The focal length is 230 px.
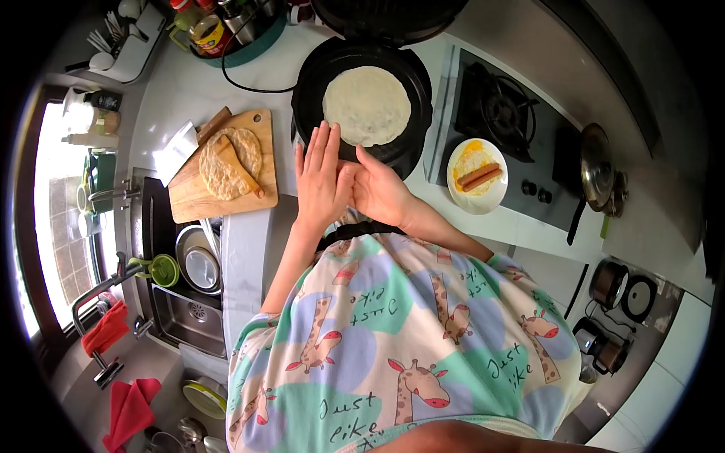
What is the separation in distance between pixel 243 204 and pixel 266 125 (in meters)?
0.203

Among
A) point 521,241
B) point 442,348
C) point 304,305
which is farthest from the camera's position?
point 521,241

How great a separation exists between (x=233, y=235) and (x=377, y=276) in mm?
470

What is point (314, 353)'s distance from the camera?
0.632ft

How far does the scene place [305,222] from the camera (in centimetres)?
36.3

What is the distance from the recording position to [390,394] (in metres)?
0.150

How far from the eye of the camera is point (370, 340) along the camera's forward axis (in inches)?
7.80

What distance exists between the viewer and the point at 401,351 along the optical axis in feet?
0.600

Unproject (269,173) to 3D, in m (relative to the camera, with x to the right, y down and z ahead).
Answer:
(-0.238, -0.127, 0.514)

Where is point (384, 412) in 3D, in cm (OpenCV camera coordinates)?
(1.3, 14.5, 13.8)

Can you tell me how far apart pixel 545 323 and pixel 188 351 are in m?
1.084

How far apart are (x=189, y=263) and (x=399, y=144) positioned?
0.789 meters

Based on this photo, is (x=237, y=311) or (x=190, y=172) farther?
(x=237, y=311)

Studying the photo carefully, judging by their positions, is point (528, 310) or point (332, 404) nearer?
point (332, 404)

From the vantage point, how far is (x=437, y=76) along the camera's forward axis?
532 millimetres

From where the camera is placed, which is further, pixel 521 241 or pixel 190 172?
pixel 521 241

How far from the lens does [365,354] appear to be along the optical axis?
186 millimetres

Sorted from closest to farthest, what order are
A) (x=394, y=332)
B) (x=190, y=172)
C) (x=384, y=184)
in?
(x=394, y=332) → (x=384, y=184) → (x=190, y=172)

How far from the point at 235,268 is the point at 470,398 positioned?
24.71 inches

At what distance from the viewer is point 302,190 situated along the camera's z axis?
1.198 ft

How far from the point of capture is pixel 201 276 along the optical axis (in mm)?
656

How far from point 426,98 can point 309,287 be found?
47.4cm

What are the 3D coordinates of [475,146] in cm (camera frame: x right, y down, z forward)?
(28.8, -21.3, 55.5)
